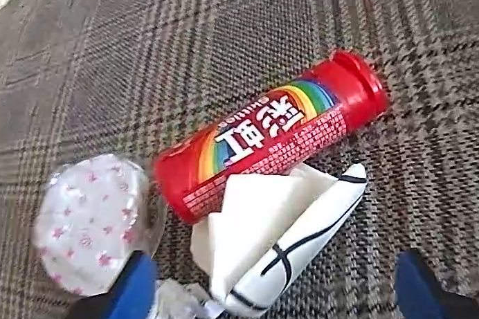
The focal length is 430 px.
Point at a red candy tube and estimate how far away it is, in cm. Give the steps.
Location: (273, 136)
Edge pixels: (163, 196), (375, 73)
Size in the image = sqrt((375 - 163)**2 + (196 - 73)**2) = 245 px
Real size ~ 9.1 cm
Distance = focal length * real size / size in the image = 430 * 9.1 / 245 = 16.0 cm
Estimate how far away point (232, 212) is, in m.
0.13
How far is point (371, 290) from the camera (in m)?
0.15
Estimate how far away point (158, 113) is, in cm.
23.5
